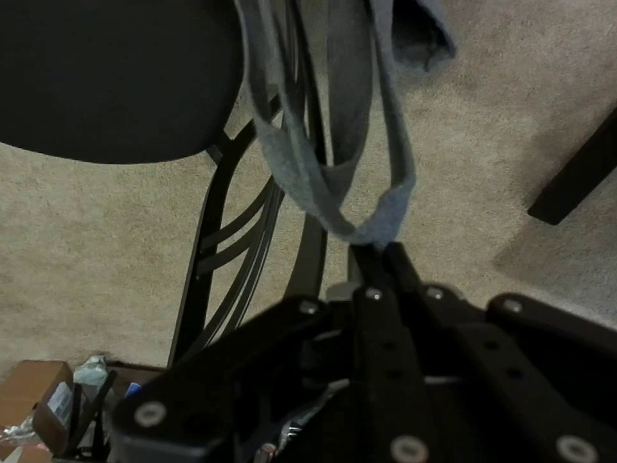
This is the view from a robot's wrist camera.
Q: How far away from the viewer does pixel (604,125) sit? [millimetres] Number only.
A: 968
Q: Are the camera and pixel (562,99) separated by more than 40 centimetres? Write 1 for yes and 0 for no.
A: 1
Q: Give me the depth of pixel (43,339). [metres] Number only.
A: 1.746
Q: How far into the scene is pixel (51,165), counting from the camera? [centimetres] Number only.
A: 127.0
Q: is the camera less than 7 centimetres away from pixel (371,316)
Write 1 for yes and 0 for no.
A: 0
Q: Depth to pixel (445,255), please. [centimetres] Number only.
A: 126.7
